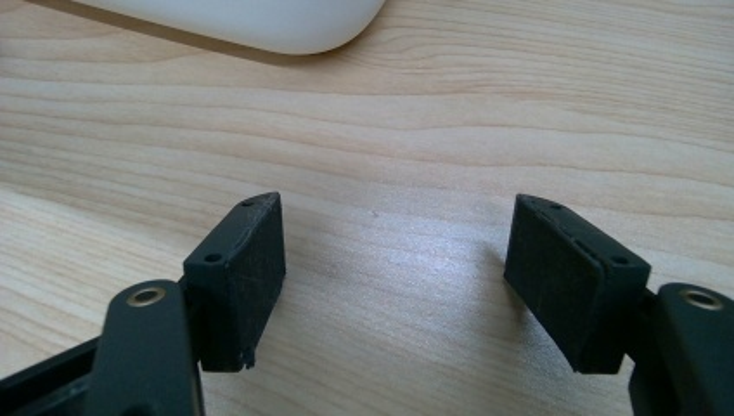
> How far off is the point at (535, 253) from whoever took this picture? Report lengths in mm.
Approx. 81 millimeters
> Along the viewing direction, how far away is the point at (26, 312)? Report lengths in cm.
Approx. 9.9 centimeters
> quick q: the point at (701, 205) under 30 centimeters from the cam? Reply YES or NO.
YES
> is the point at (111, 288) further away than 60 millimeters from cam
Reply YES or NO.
YES
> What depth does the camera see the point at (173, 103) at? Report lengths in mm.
Approx. 136 millimeters
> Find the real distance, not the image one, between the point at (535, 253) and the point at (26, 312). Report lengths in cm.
Approx. 12.9 centimeters
